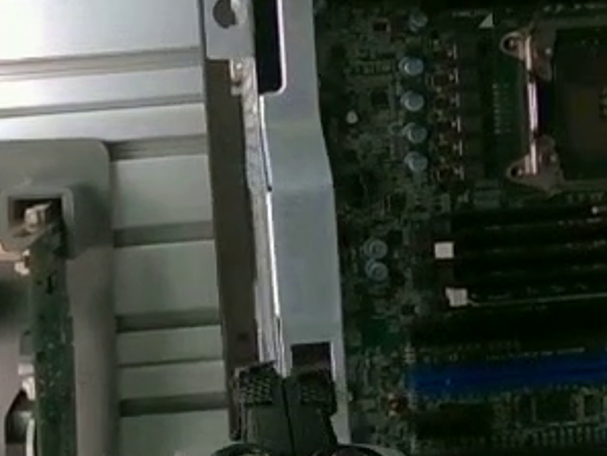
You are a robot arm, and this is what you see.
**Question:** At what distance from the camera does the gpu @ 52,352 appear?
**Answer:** approximately 11.9 in

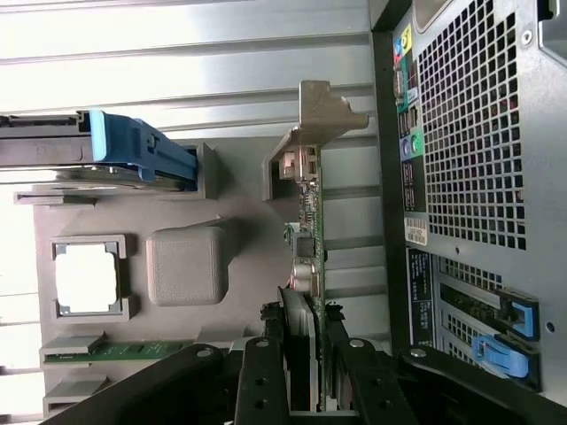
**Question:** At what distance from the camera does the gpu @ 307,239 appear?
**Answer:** approximately 5.8 in

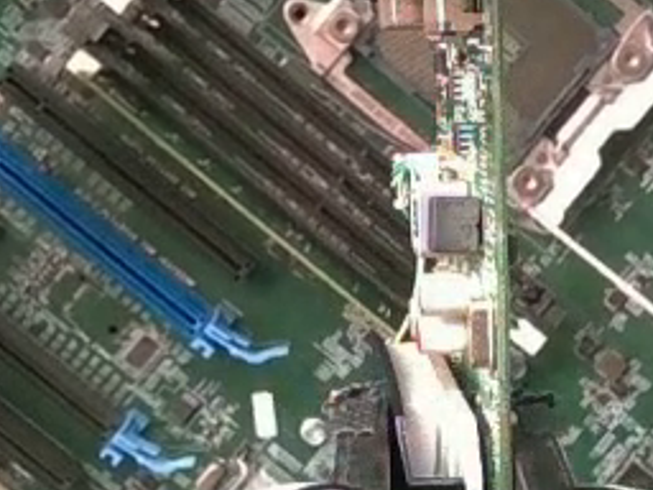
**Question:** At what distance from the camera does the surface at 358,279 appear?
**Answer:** approximately 11.7 in

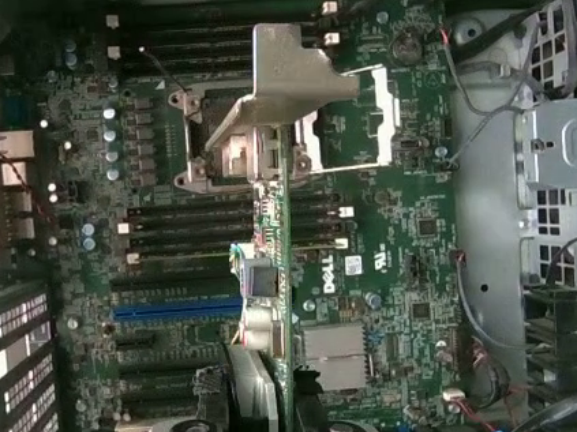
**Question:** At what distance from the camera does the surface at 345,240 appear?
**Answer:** approximately 14.2 in

